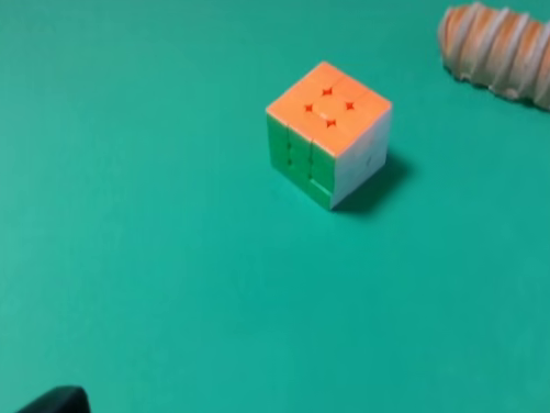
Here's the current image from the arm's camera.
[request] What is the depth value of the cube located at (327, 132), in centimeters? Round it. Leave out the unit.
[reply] 40
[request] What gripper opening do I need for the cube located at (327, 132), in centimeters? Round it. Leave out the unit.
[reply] 8
